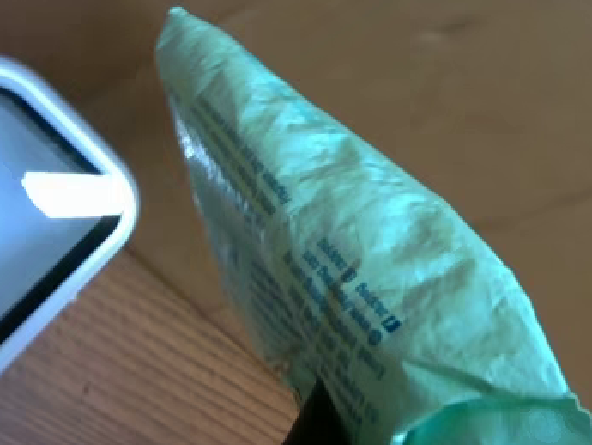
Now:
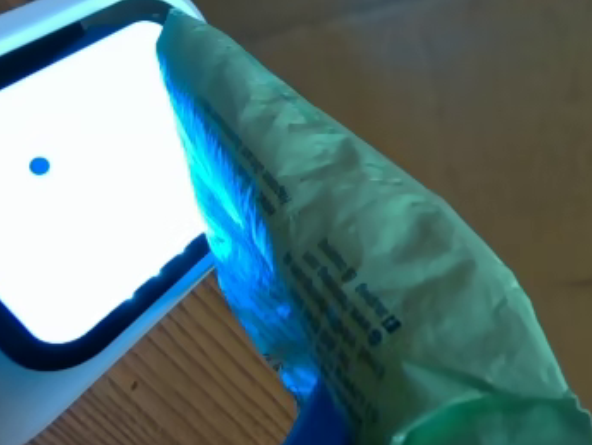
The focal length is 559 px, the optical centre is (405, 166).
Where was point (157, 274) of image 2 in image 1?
[30, 289]
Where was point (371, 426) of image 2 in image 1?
on the gripper
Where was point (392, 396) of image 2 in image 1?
on the gripper
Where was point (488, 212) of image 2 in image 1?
hidden
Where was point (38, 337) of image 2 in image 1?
out of view
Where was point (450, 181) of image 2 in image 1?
hidden
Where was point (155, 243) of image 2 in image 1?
[23, 265]
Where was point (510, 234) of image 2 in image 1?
hidden
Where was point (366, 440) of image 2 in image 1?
on the gripper
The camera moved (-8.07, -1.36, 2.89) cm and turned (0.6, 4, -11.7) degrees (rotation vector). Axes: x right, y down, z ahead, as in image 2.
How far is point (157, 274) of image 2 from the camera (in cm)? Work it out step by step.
Match in image 1: (30, 289)
Lens distortion: small
With the camera's turn undone = (30, 289) rotated by (-0.6, -4, 11.7) degrees = (-49, 215)
Disparity in x = -49 - 157 = -206 px
Pixels from centre = -49 - 405 = -454 px
Depth = (focal length * move right - pixels from centre * move ahead) / disparity = (559 * (-8.07) - (-454) * 2.89) / (-206) = (-4511.13 - (-1312.06)) / (-206) = -3199.07 / (-206) = 15.5 cm
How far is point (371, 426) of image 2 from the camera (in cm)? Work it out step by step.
Match in image 1: it moves with the camera, so can't triangulate
Estimated depth ~ 6.4 cm
